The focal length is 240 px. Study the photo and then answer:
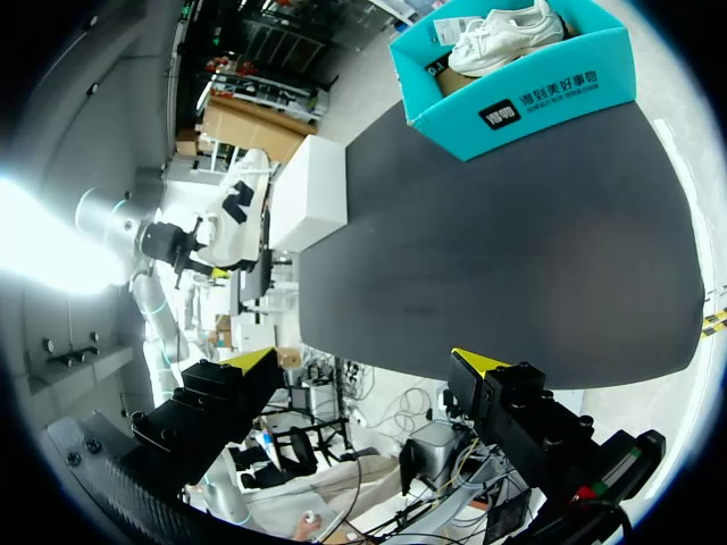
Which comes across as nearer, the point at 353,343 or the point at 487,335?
the point at 487,335

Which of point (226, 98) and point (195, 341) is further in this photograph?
point (226, 98)

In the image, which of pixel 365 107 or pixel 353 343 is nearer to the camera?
pixel 353 343

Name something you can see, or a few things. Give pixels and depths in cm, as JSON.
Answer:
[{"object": "white box", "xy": [308, 193], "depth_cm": 65.0}, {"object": "teal shoebox", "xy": [534, 95], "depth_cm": 20.5}]

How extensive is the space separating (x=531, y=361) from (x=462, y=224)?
267 millimetres

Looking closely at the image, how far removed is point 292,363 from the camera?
8.969ft

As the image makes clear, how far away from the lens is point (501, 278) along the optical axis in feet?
1.126

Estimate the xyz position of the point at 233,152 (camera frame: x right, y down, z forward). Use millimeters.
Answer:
(-2722, -2376, 4007)

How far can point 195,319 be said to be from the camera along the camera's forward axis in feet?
4.379

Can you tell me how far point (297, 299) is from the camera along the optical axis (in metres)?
3.073

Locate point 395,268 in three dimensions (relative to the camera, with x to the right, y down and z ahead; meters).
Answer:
(0.068, 0.001, 0.544)

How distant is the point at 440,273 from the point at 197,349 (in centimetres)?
165.7

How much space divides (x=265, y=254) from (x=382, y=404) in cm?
145.2

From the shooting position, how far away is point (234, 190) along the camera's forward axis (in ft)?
1.356

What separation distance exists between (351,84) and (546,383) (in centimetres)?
335.2

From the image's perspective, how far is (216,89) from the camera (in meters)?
2.093

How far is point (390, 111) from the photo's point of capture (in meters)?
0.596

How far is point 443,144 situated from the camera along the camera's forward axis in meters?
0.356
